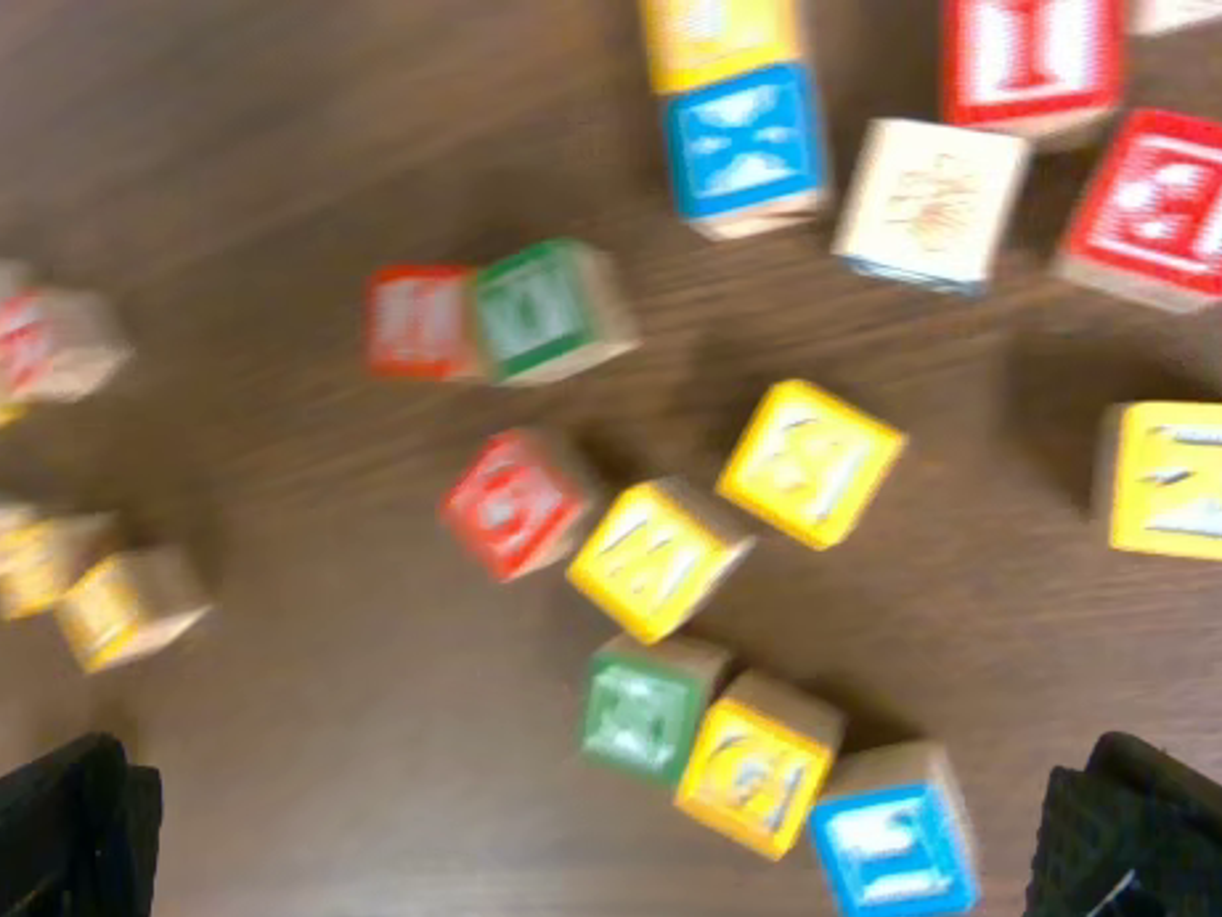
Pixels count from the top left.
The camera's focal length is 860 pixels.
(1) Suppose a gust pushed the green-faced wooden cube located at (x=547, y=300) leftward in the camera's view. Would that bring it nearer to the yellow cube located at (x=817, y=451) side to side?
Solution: no
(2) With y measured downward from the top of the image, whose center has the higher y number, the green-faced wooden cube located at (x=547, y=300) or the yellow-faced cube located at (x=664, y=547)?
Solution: the yellow-faced cube
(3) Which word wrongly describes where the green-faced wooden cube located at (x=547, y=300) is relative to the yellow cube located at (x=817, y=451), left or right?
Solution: right
